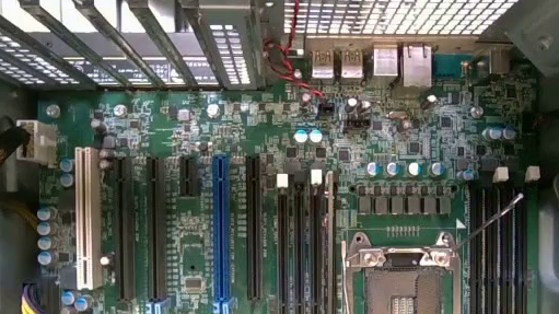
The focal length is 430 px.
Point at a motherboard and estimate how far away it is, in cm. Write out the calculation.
Location: (221, 229)
Edges: (42, 272), (536, 224)
Size in pixels = √((536 - 42)² + (272 - 224)²) = 496 px
Real size ≈ 31.9 cm
Distance = focal length × real size / size in pixels = 430 × 31.9 / 496 = 27.7 cm
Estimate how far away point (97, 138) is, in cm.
27.0
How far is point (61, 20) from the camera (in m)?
0.176
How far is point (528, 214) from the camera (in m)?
0.280
